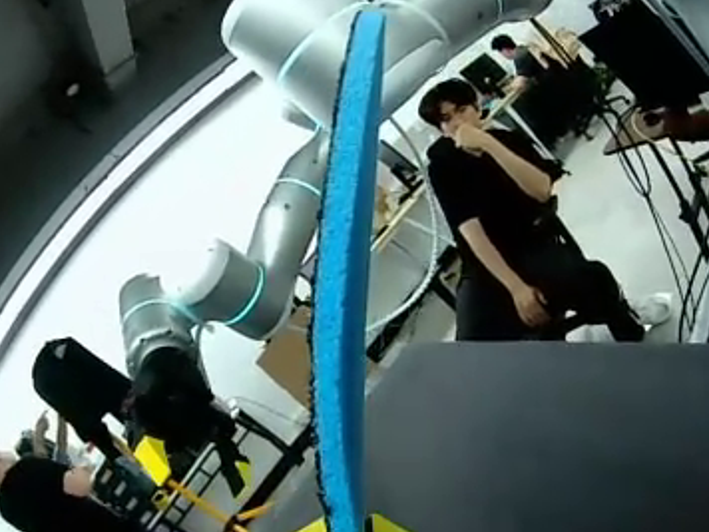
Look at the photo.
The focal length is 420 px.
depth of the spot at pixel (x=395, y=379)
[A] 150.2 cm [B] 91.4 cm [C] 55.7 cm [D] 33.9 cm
[B]

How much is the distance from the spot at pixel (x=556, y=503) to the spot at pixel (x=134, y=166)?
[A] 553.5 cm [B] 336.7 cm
[B]

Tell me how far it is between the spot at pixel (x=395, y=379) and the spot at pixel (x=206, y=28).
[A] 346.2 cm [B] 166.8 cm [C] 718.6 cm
[A]

